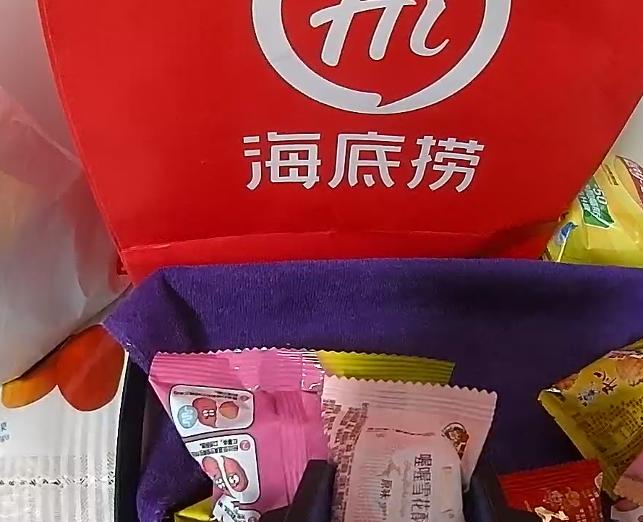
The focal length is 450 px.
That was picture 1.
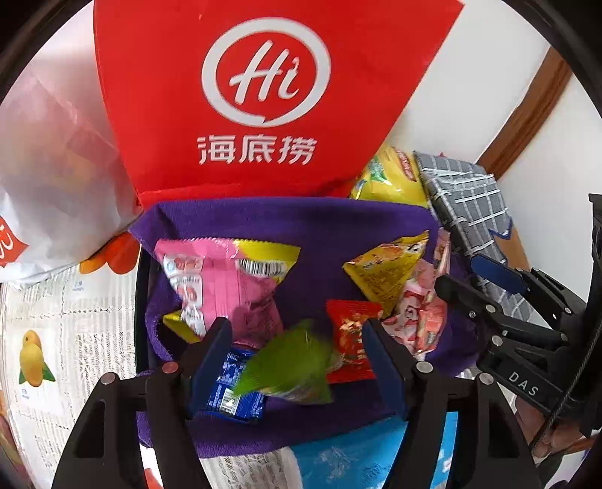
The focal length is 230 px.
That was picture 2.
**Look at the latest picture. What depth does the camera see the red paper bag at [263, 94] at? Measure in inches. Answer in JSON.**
{"value_in": 4.8}

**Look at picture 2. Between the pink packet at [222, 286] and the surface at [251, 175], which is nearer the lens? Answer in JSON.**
{"value": "pink packet at [222, 286]"}

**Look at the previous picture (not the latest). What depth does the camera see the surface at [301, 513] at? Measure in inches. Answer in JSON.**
{"value_in": 3.3}

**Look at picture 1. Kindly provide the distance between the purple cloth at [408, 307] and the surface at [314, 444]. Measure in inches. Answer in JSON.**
{"value_in": 4.3}

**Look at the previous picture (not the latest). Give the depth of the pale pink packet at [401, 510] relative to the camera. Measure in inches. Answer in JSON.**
{"value_in": 3.6}

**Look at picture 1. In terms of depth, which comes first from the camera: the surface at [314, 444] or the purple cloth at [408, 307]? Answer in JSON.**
{"value": "surface at [314, 444]"}

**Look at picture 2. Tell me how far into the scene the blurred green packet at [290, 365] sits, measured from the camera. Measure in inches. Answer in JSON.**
{"value_in": 4.8}

